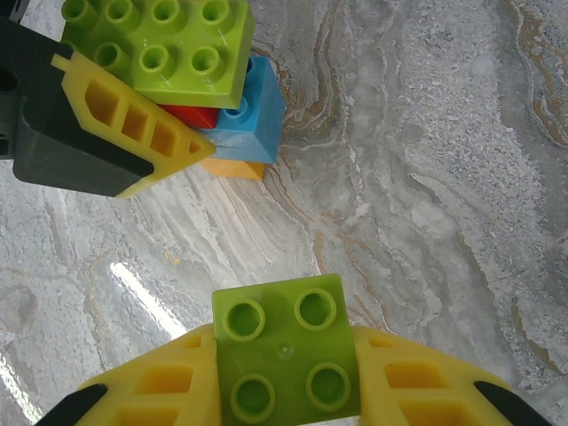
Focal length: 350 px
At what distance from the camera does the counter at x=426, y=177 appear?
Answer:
19.0 cm
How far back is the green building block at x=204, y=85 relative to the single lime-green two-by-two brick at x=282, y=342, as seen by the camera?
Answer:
2.6 cm
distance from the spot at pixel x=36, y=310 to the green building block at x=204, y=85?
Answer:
20.3 cm
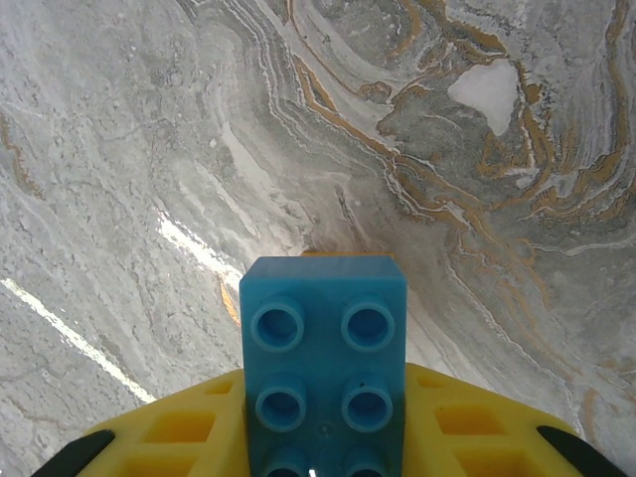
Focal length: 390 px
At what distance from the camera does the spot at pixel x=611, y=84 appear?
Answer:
11.1 cm
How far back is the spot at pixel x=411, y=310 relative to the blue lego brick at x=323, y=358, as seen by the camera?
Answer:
5.9 cm
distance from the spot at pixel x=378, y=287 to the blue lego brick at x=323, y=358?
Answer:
1.7 cm
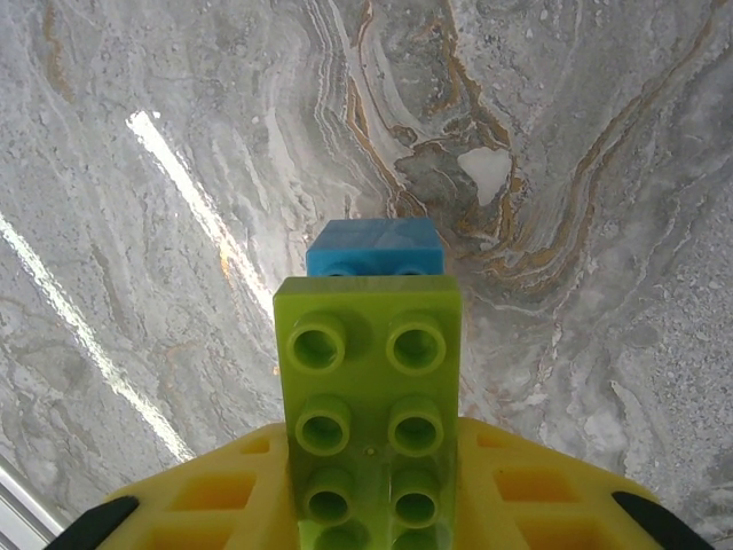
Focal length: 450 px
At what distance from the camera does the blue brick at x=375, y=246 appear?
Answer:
11.2 cm
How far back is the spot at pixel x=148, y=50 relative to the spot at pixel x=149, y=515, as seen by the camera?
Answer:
10.4 cm
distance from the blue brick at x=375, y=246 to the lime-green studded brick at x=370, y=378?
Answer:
4.1 cm
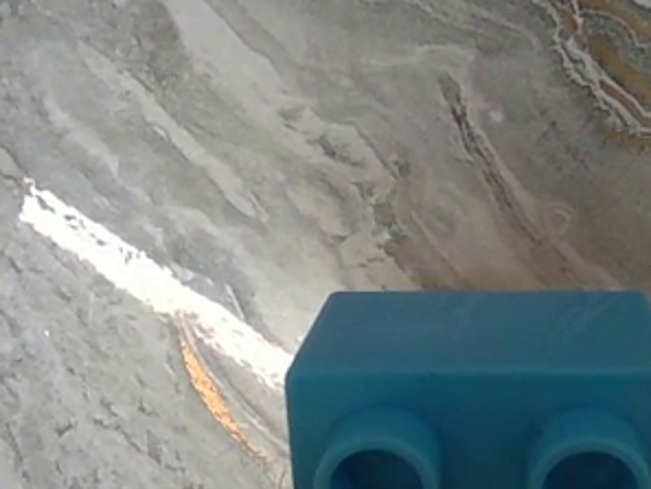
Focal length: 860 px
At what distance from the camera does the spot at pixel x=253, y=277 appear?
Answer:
13.0 cm
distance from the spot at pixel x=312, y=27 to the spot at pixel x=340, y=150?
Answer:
1.7 cm
